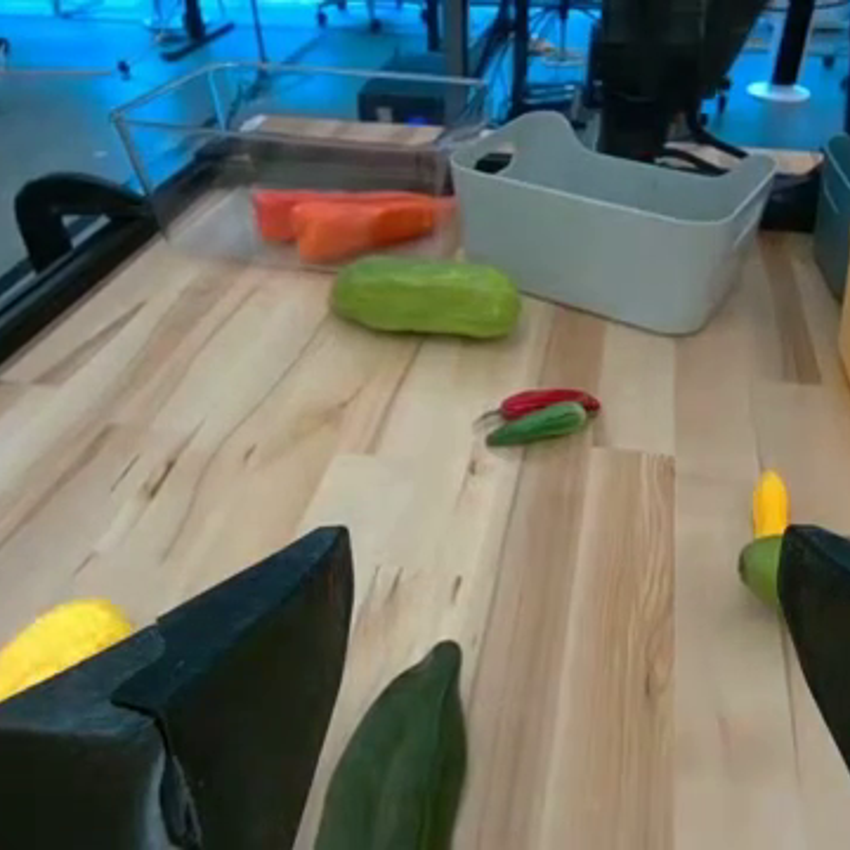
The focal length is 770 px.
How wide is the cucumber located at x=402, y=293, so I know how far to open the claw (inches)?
Around 1.7 in across.
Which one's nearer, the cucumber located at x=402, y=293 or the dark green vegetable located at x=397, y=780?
The dark green vegetable is in front.
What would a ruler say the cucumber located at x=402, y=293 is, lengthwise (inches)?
It measures roughly 4.6 in.
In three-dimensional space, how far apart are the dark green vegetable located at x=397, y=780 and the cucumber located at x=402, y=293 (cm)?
Somewhere around 30.0 cm.
